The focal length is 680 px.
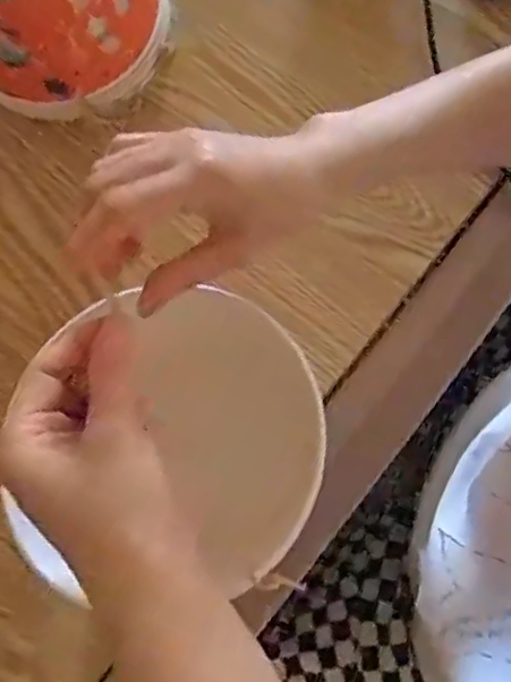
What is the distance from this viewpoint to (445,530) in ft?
1.510

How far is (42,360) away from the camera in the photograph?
12.98 inches

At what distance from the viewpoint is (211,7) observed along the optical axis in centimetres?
56.2

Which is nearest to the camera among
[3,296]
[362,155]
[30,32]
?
[362,155]

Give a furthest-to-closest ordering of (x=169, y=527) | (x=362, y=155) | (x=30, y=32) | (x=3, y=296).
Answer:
(x=3, y=296), (x=30, y=32), (x=362, y=155), (x=169, y=527)

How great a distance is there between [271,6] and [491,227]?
26.9 centimetres

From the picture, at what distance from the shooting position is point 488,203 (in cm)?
48.8

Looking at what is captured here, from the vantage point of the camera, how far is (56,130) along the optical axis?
0.553 metres

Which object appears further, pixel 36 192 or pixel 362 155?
pixel 36 192

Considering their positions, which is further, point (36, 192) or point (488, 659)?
point (36, 192)

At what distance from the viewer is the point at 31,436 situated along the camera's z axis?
12.12 inches

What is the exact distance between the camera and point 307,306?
0.502 meters

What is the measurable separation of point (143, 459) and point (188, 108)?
335 mm

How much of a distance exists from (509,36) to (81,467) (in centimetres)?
47.0

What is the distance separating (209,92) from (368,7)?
0.511 feet

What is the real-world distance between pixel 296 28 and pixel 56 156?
0.220 metres

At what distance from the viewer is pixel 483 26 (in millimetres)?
521

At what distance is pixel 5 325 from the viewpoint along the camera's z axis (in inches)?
21.11

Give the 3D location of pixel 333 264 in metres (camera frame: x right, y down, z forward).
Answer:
(0.060, -0.059, 0.505)

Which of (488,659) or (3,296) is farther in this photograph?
(3,296)

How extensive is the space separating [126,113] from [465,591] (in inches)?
16.66

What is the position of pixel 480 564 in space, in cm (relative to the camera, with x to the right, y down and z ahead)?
(13.9, 13.4, 42.2)

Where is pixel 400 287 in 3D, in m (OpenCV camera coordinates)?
(0.111, -0.042, 0.506)
